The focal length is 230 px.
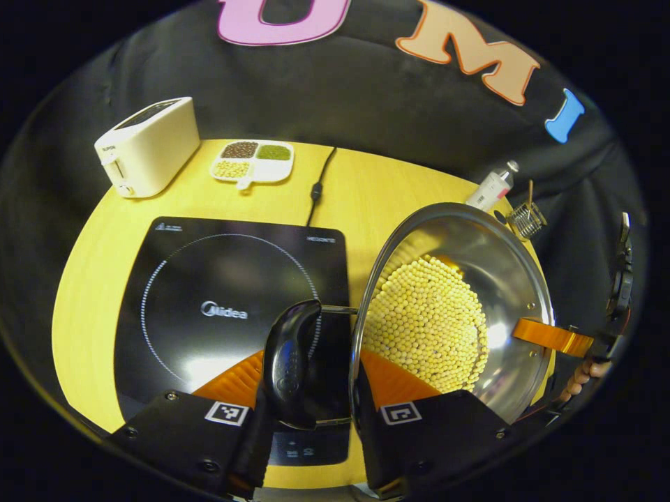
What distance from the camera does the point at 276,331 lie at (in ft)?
0.298

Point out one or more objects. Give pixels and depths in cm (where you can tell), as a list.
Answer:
- induction cooktop [231,307]: 19.8 cm
- divided dish [252,164]: 36.9 cm
- toaster [149,146]: 21.3 cm
- power cord [318,186]

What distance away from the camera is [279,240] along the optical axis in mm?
258

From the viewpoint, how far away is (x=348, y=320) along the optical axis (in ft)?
0.719

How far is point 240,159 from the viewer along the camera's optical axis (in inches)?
14.59

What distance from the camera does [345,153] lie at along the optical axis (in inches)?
18.49

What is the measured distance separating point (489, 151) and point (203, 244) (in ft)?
2.193

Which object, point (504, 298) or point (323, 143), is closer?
point (504, 298)

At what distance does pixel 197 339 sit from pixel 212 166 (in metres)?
0.345

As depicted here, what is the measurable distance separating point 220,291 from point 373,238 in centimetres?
24.5

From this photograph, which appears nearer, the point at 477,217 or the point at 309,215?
the point at 477,217

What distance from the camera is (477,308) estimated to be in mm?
217

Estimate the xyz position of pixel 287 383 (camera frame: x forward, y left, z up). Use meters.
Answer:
(0.077, 0.019, -0.064)

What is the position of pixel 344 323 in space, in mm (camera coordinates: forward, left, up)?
(215, -10, -84)

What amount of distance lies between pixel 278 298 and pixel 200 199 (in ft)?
0.813

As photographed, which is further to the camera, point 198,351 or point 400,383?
point 198,351

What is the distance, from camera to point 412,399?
7.0cm

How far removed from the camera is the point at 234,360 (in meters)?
0.168
